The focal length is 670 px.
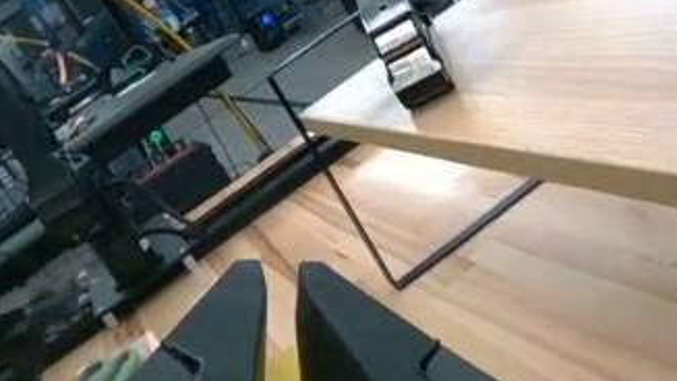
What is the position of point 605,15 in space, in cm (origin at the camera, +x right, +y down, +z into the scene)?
(11.5, -7.7, 31.6)

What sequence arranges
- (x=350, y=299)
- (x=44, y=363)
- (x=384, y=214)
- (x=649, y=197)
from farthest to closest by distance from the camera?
(x=44, y=363), (x=384, y=214), (x=649, y=197), (x=350, y=299)

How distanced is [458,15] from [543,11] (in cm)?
8.8

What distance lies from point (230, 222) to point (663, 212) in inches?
17.59

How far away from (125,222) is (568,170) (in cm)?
58.8

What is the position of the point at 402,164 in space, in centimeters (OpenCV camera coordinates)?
(6.1, -2.7, 69.9)

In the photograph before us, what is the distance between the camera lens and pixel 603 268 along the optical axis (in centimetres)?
41.5

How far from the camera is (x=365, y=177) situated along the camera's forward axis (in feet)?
2.336

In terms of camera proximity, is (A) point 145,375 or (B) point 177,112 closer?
(A) point 145,375

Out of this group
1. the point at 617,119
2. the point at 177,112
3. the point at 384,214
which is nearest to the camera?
the point at 617,119

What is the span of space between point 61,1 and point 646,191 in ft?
4.559

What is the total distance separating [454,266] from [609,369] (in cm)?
15.4

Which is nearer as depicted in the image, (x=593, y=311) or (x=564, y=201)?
(x=593, y=311)

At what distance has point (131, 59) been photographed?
1520 mm

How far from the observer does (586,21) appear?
0.320 meters

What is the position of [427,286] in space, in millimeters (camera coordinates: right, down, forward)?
(58, 66, 479)

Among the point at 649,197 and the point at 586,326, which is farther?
the point at 586,326

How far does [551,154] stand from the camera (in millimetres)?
233

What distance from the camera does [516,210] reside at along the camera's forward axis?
0.514 metres

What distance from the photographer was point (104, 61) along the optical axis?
1.524 meters

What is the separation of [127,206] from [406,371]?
0.717 metres

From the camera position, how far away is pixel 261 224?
0.731 meters

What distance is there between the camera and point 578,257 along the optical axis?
433 millimetres
